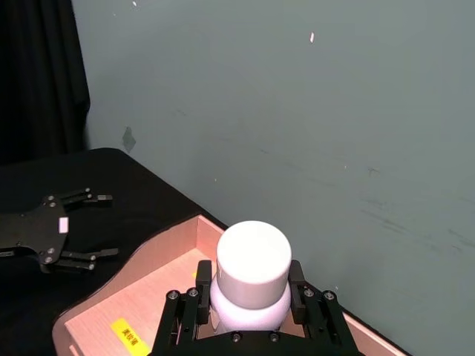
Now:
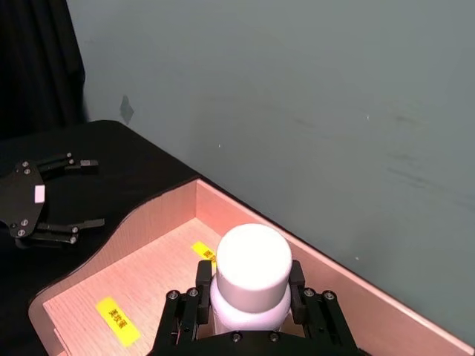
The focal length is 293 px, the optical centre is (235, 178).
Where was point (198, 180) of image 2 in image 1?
[200, 216]
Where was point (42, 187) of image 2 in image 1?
[66, 219]
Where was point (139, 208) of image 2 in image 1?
[150, 239]
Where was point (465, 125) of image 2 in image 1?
[422, 178]
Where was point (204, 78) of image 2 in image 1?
[205, 120]
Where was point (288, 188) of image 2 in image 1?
[277, 221]
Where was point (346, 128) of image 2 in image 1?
[328, 173]
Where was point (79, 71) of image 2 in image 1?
[85, 101]
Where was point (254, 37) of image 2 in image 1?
[250, 90]
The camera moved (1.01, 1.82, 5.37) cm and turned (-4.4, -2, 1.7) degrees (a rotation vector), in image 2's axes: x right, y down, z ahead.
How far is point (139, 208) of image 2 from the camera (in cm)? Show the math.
In image 1: (150, 239)
Lens distortion: small
Corrected for the turn = (150, 239) rotated by (4.4, 2, -1.7) degrees = (163, 218)
Disparity in x = 163 − 139 = 24 px
Pixels from centre = 163 − 235 = -72 px
Depth = (focal length × move right − pixels from centre × move ahead) ÷ disparity = (293 × 1.01 − (-72) × 5.37) ÷ 24 = (295.93 − (-386.64)) ÷ 24 = 682.57 ÷ 24 = 28.4 cm
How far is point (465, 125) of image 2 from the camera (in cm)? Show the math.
In image 1: (422, 178)
Lens distortion: small
Corrected for the turn = (422, 178) rotated by (4.4, 2, -1.7) degrees = (437, 149)
Disparity in x = 437 − 465 = -28 px
Pixels from centre = 437 − 235 = 202 px
Depth = (focal length × move right − pixels from centre × move ahead) ÷ disparity = (293 × 1.01 − 202 × 5.37) ÷ (-28) = (295.93 − 1084.74) ÷ (-28) = -788.81 ÷ (-28) = 28.2 cm
